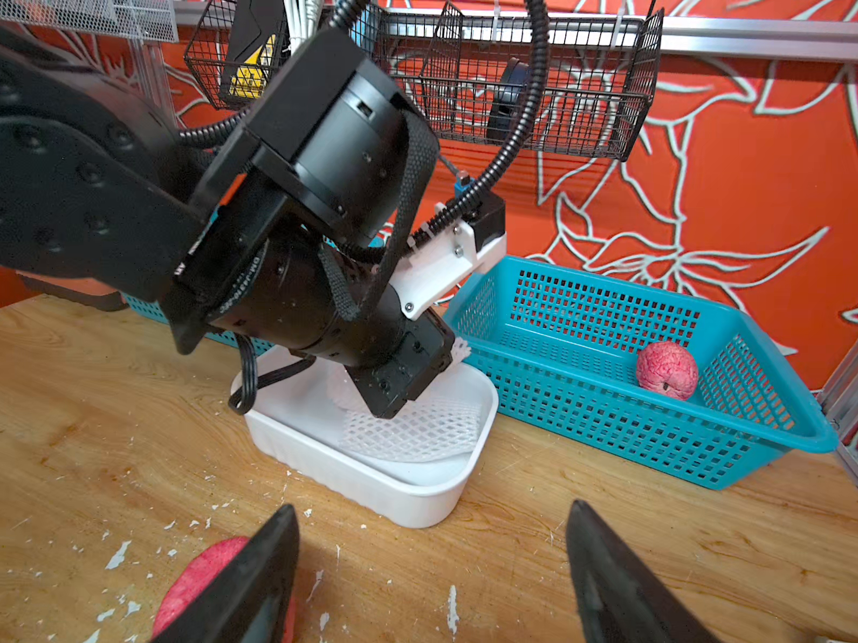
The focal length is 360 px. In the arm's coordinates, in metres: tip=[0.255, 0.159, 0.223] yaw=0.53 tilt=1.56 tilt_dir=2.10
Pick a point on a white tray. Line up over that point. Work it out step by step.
White tray: at (411, 492)
Spot straight below the gripper: below the image
Error right in the image: about -0.007 m
Error up in the image: about 0.124 m
Image right, in the arm's axes = (cos(yaw), sin(yaw)) = (cos(0.53), sin(0.53)) = (0.863, 0.506)
Image up, in the arm's axes = (-sin(yaw), cos(yaw)) = (-0.506, 0.863)
Move = error right * image right + error up * image up = -0.007 * (0.863, 0.506) + 0.124 * (-0.506, 0.863) = (-0.069, 0.103) m
New position = tip + move = (0.255, 0.159) + (-0.069, 0.103) = (0.186, 0.262) m
Length of the move = sqrt((-0.069)^2 + 0.103^2) = 0.124 m
Already lined up (within 0.02 m)? 0.124 >= 0.02, so no
